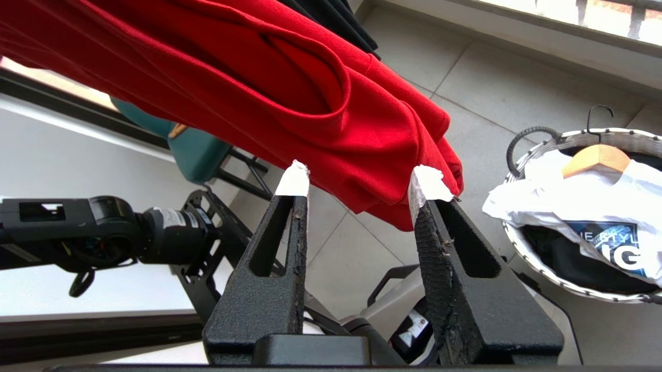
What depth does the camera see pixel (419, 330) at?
0.939 m
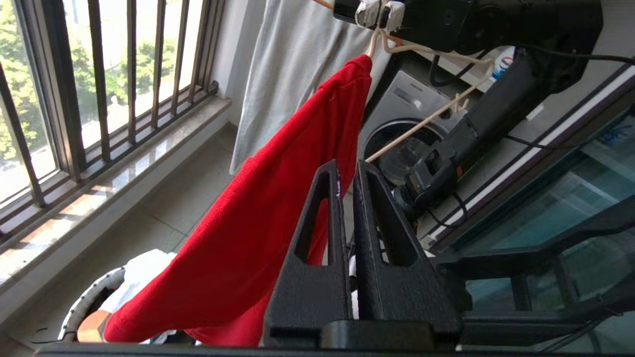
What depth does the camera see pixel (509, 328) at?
0.305 m
